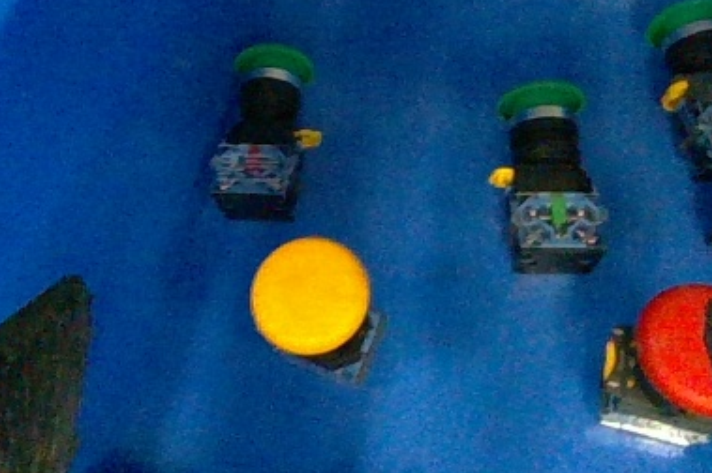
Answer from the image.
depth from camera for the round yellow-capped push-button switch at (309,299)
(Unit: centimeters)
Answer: I'd say 24.1 centimeters.
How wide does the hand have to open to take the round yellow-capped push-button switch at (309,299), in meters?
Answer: Around 0.039 meters, I'd say.
